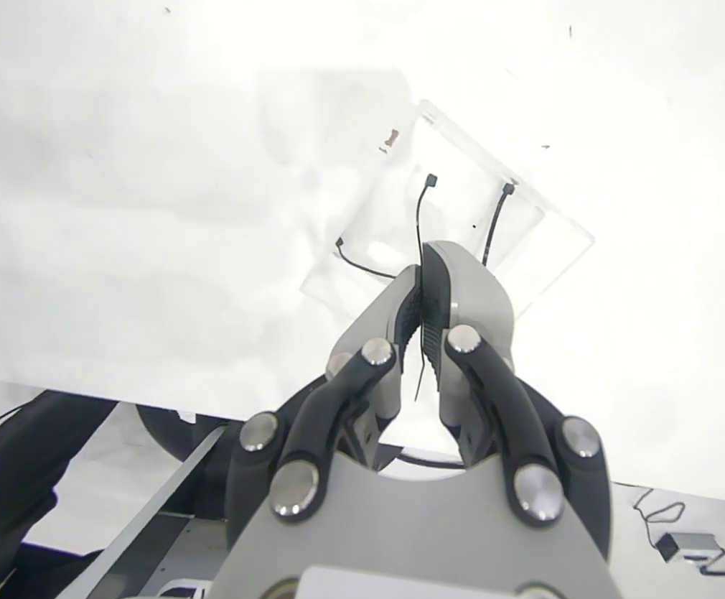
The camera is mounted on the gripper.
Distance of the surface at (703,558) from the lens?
Depth: 147 cm.

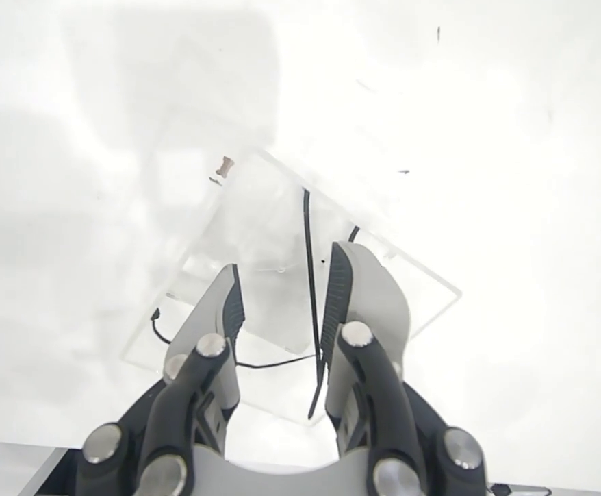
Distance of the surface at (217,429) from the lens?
Depth: 7 cm.

